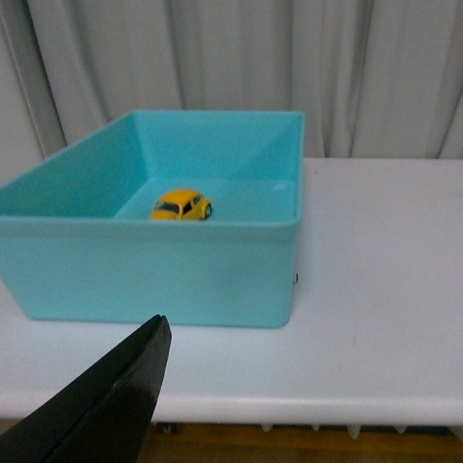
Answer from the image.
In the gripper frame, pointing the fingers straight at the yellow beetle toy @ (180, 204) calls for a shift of 0.133 meters to the left and 0.129 meters down.
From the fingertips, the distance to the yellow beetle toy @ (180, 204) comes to 0.391 meters.
